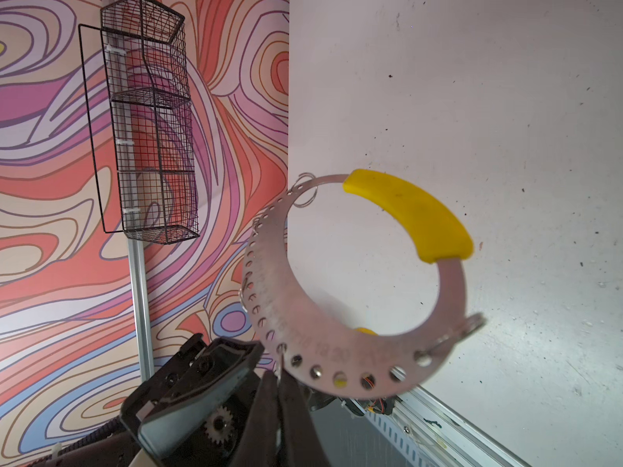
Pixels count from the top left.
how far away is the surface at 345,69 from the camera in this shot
0.494 metres
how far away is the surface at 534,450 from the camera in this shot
0.320 metres
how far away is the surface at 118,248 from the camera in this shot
0.518 metres
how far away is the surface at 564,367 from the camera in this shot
0.295 metres
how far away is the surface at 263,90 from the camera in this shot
0.662 metres
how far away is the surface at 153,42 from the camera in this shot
0.489 metres
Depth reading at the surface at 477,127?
0.335 metres
